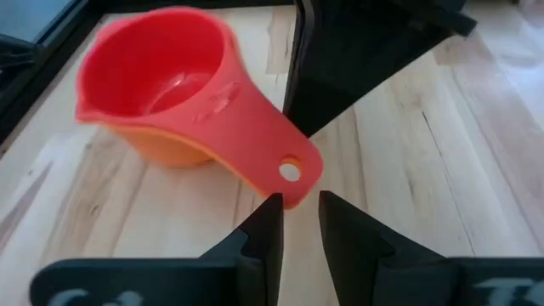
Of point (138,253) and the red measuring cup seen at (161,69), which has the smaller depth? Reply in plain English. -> Closer: point (138,253)
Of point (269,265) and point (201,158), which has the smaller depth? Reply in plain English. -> Closer: point (269,265)
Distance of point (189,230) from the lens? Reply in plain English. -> Point (189,230) sits about 14.8 cm away.
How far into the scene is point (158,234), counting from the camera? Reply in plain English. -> Roughly 14.8 cm from the viewpoint.
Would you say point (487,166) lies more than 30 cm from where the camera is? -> no
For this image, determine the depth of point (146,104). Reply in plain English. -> Looks like 16.9 cm.
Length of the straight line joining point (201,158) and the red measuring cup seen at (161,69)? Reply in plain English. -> Just about 5.9 cm.
